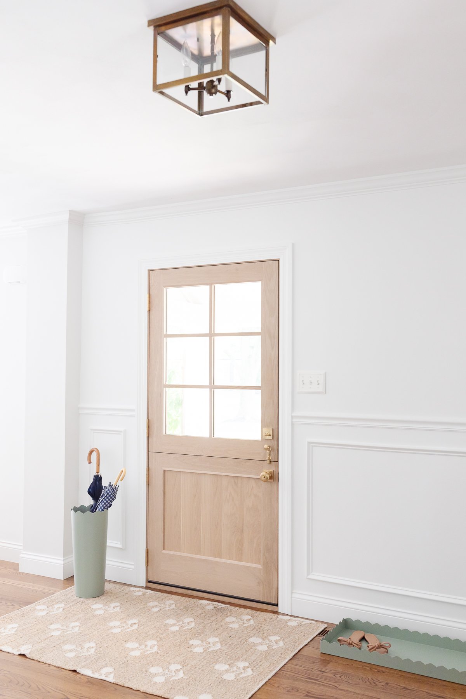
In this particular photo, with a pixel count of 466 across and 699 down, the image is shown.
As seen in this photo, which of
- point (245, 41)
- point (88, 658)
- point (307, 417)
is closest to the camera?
point (245, 41)

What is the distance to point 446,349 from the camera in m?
3.14

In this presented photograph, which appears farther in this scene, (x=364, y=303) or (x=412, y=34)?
(x=364, y=303)

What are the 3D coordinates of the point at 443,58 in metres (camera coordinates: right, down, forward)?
(0.71, -0.99, 2.05)

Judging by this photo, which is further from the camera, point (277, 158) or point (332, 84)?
point (277, 158)

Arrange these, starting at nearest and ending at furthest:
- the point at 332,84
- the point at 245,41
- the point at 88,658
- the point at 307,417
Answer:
the point at 245,41 < the point at 332,84 < the point at 88,658 < the point at 307,417

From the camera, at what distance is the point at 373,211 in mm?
3346

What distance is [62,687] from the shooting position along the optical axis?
8.74ft

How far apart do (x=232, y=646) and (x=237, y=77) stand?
260 centimetres

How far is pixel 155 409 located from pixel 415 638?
6.58 feet

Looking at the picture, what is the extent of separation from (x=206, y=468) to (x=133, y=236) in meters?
1.62

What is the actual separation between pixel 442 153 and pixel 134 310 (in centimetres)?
214

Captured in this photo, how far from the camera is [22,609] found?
3525mm

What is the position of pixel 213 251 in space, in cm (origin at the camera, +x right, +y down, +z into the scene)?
(-13, -61, 379)

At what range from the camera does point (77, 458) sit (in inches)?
166

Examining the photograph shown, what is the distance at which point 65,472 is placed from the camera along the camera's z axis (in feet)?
13.5

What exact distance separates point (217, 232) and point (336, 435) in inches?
57.2

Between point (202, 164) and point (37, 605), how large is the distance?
8.87 ft

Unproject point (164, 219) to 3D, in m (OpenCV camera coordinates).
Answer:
(-0.45, -0.85, 3.97)

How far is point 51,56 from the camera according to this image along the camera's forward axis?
2.07 m

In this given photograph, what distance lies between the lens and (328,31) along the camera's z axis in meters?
1.90

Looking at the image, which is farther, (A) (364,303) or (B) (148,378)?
(B) (148,378)

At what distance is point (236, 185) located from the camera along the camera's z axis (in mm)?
3510
